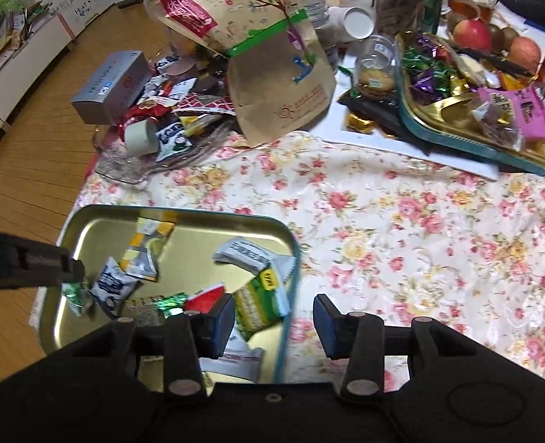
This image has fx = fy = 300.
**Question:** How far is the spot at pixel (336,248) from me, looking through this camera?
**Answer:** 30.3 centimeters

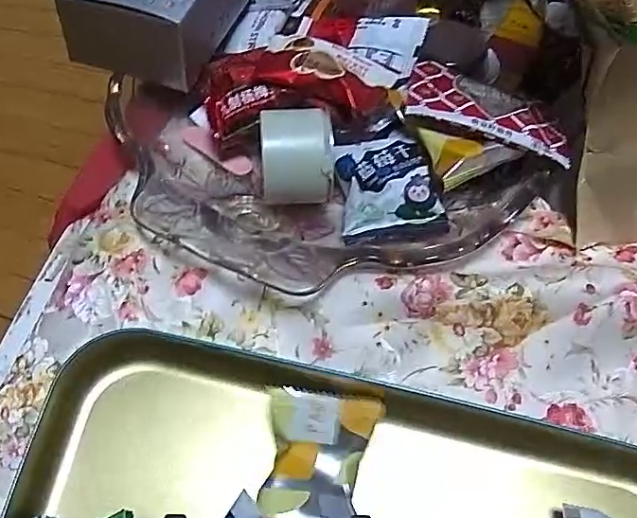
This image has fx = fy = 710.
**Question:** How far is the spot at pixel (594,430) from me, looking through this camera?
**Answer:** 31.0 centimeters

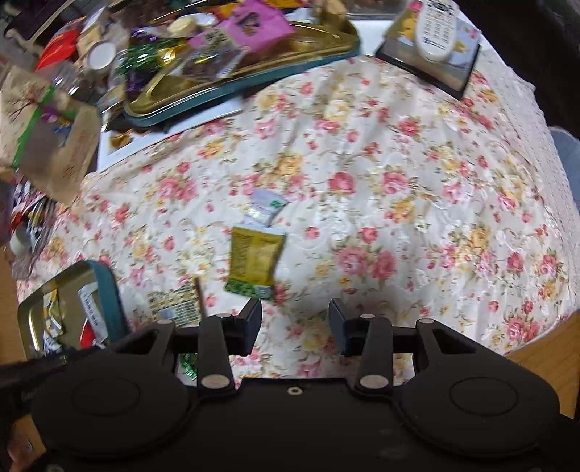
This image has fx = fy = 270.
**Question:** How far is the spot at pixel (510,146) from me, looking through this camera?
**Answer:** 23.0 centimeters

